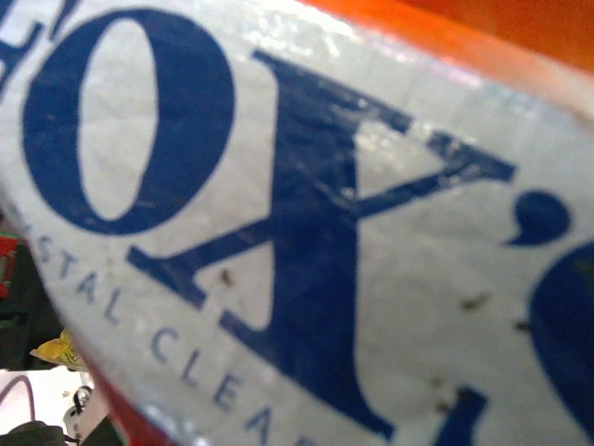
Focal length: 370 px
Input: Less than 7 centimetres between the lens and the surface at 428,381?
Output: Yes
